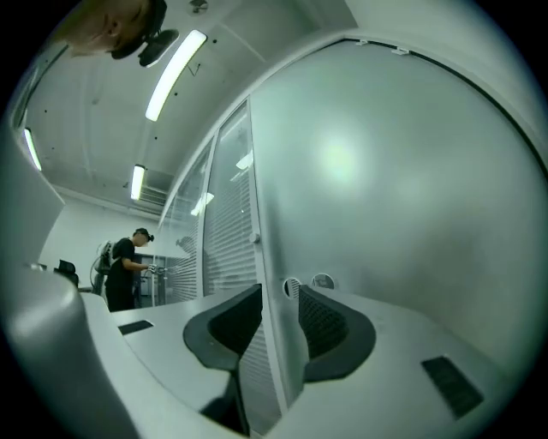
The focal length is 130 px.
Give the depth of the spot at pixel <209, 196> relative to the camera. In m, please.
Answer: About 0.705 meters.
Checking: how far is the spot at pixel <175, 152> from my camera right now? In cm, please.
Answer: About 229.1 centimeters.
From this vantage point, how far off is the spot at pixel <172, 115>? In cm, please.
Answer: About 158.9 centimeters.
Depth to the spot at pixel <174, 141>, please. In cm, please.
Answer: About 205.2 centimeters.
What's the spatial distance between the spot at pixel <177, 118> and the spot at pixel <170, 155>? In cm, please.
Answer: About 95.7 centimeters.
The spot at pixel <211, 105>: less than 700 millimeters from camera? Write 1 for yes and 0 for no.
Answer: 0
